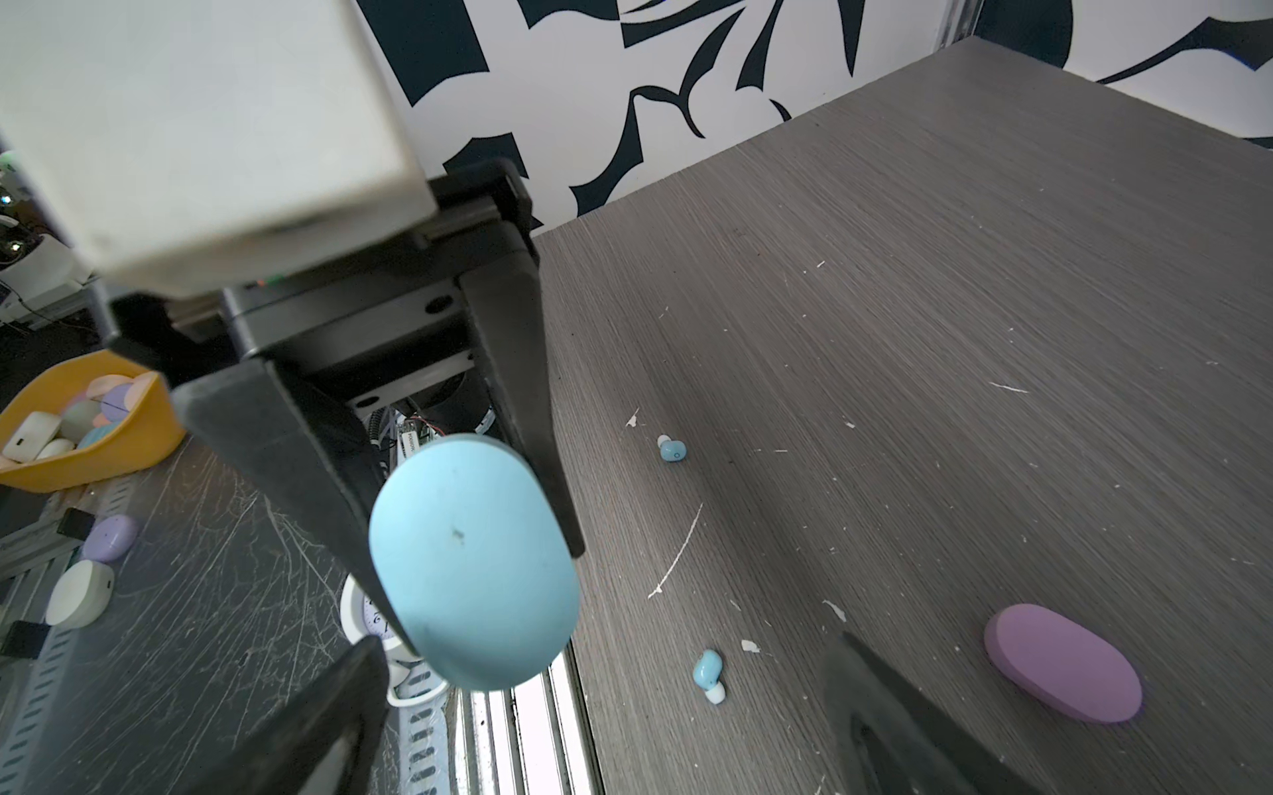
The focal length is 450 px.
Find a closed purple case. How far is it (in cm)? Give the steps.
Position in the image: (1062, 663)
Edges: (1042, 702), (1086, 629)
Apparent size = √((1086 - 1042)² + (702 - 629)²) = 85 px
Physical size ≈ 4.3 cm
Depth = focal length × physical size / apparent size = 450 × 4.3 / 85 = 22.8 cm
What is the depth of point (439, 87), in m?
0.50
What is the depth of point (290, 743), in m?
0.06
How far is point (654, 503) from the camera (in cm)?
35.8
